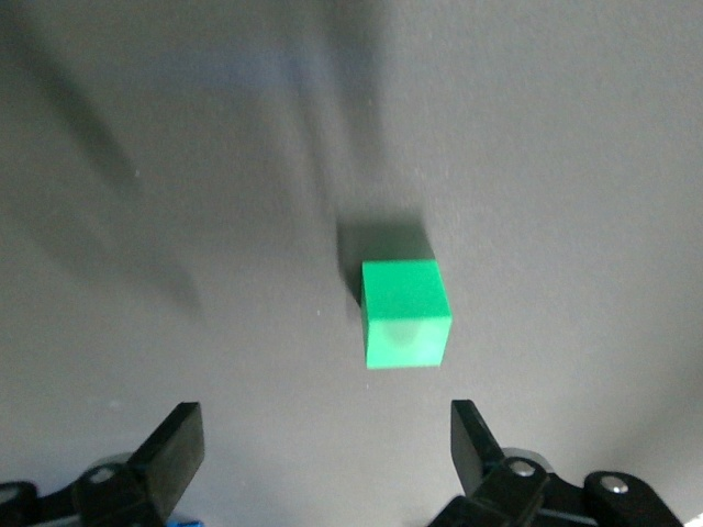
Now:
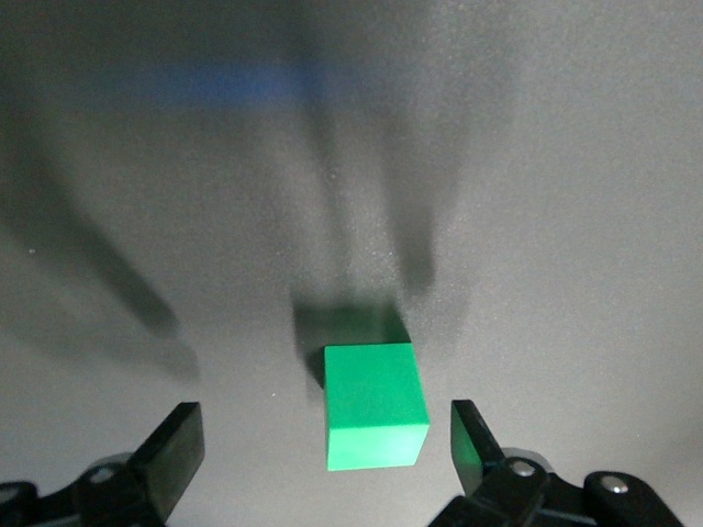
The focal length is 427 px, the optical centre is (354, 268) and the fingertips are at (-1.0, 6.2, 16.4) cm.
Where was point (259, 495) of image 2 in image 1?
[305, 419]
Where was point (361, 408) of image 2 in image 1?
[395, 305]
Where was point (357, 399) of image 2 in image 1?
[391, 300]
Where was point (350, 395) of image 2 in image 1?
[385, 297]
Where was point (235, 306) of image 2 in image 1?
[287, 226]
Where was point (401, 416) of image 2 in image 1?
[429, 311]
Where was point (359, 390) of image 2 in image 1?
[393, 294]
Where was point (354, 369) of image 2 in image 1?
[387, 281]
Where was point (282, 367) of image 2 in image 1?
[326, 285]
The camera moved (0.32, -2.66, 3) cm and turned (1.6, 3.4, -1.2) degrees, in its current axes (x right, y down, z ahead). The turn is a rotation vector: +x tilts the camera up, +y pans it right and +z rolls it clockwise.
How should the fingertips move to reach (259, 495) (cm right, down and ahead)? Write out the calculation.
In image 1: (305, 419)
Lens distortion: small
Without the rotation = (305, 419) rotated by (-1.6, -3.4, 1.2) degrees = (275, 433)
Parallax in y = 433 − 495 = -62 px
Pixels from centre = 433 − 268 = 165 px
Depth = (focal length × move down − pixels from centre × move ahead) / parallax = (427 × (-2.66) − 165 × 3) / (-62) = (-1135.82 − 495) / (-62) = -1630.82 / (-62) = 26.3 cm
Right of the camera ≈ -6.0 cm
Down from the camera ≈ 14.2 cm
Offset = (right, down, depth) − fingertips = (-6.0, 14.2, 26.3) − (-1.0, 6.2, 16.4) = (-5.0, 8.0, 9.9) cm
Between the fingers? no
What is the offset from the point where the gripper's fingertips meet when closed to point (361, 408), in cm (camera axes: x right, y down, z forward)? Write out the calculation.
In image 1: (395, 305)
Lens distortion: small
Without the rotation = (395, 305) rotated by (-1.6, -3.4, 1.2) degrees = (369, 317)
Parallax in y = 317 − 408 = -91 px
Pixels from centre = 317 − 268 = 49 px
Depth = (focal length × move down − pixels from centre × move ahead) / parallax = (427 × (-2.66) − 49 × 3) / (-91) = (-1135.82 − 147) / (-91) = -1282.82 / (-91) = 14.1 cm
Right of the camera = (x − centre x) × depth / focal length = (361 − 354) × 14.1 / 427 = 0.2 cm
Down from the camera = (y − centre y) × depth / focal length = (408 − 268) × 14.1 / 427 = 4.6 cm
Offset = (right, down, depth) − fingertips = (0.2, 4.6, 14.1) − (-1.0, 6.2, 16.4) = (1.2, -1.6, -2.3) cm
Between the fingers? maybe
